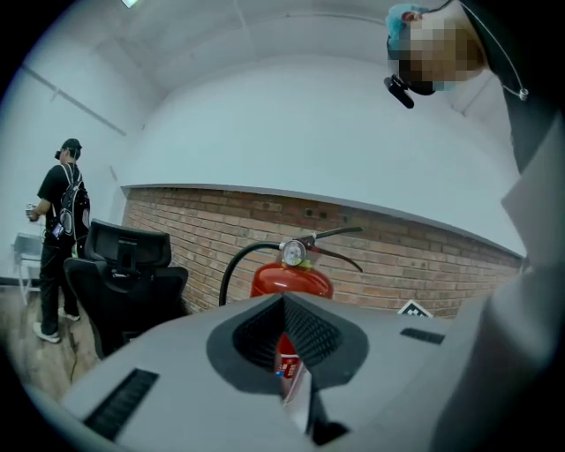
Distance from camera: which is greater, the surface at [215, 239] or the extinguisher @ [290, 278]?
the surface at [215, 239]
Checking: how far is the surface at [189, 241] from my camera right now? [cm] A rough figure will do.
roughly 83 centimetres
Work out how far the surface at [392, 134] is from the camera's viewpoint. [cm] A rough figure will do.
roughly 54 centimetres
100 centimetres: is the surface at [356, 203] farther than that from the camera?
no
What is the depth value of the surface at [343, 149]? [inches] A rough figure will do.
roughly 23 inches
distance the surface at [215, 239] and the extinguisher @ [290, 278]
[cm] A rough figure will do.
roughly 75 centimetres
